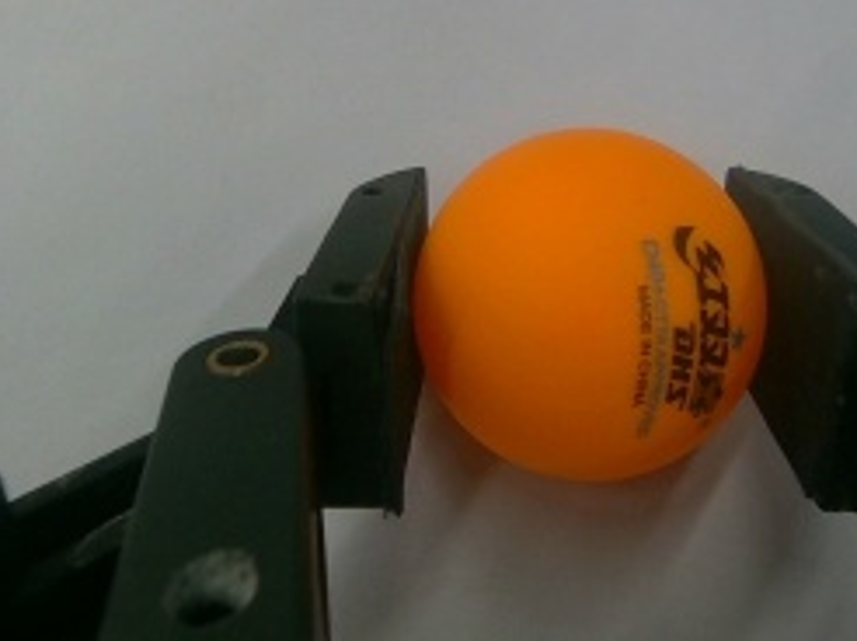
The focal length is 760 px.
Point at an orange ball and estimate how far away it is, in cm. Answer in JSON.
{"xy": [587, 297], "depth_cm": 6.3}
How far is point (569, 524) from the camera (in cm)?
9.7
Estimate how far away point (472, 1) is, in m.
0.137
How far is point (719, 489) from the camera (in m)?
0.098
